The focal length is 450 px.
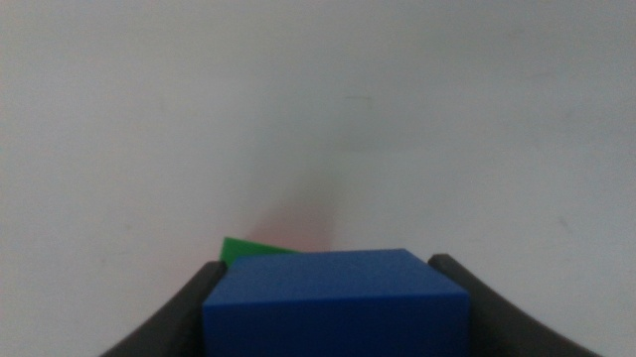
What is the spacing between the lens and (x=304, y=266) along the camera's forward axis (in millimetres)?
150

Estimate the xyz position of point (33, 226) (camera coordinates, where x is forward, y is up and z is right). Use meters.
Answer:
(0.227, -0.024, -0.143)

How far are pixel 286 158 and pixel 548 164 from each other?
0.556 ft

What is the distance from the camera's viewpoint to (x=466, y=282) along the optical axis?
99 mm

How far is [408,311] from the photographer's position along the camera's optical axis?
10.4cm

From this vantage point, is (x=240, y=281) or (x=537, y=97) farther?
(x=537, y=97)

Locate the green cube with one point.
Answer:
(243,251)

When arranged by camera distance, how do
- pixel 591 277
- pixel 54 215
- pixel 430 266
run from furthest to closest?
pixel 591 277 → pixel 54 215 → pixel 430 266

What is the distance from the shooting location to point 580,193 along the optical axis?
0.29m

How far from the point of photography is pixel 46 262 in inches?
8.90

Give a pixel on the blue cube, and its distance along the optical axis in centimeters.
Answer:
[337,301], 10.2 centimeters

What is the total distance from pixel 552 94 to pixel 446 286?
0.814 feet

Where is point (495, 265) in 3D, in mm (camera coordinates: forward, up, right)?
(276, -53, 108)

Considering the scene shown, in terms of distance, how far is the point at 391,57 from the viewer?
0.28 meters

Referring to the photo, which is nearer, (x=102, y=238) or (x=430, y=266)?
(x=430, y=266)

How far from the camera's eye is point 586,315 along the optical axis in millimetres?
279

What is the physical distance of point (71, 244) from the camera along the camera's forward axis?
0.751 ft

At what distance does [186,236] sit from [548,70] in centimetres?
25.2
